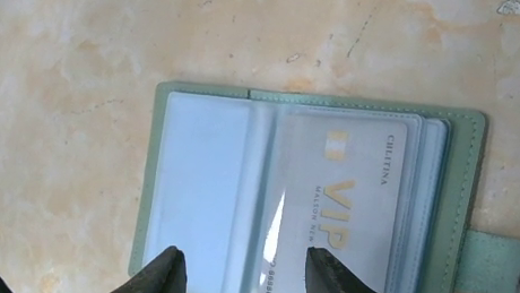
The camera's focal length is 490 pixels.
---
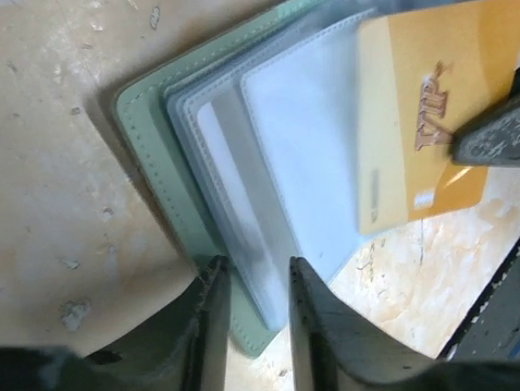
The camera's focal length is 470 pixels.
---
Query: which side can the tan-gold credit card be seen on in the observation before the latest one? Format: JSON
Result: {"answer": "right"}
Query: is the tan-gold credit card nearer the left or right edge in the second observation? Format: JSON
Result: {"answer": "right"}
